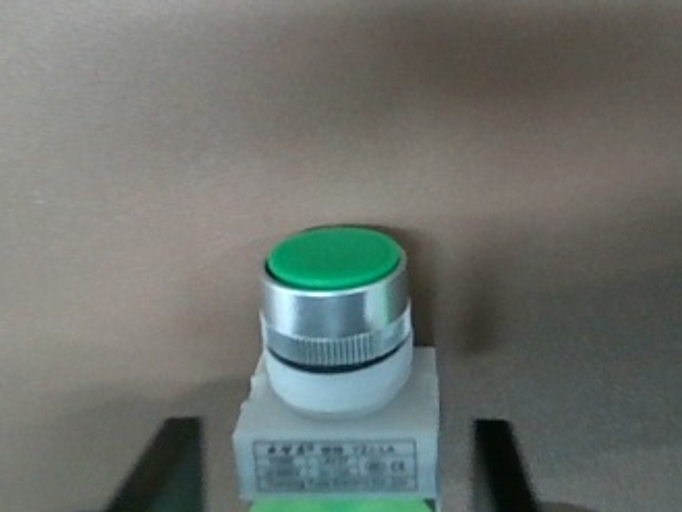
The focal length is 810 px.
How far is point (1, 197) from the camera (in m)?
0.164
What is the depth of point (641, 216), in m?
0.161
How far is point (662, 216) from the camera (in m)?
0.161
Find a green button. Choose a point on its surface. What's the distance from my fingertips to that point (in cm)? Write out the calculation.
Where the fingertips would meet: at (335, 462), depth ≈ 16.4 cm
Green button: at (334, 258), depth ≈ 14.7 cm
Forward = object depth - fingertip depth = 14.7 - 16.4 = -1.7 cm
Right of the fingertips ≈ 0.1 cm
Down from the fingertips ≈ -4.4 cm
Straight-line distance = sqrt(forward^2 + right^2 + down^2) = sqrt((-1.7)^2 + 0.1^2 + (-4.4)^2) = 4.7 cm
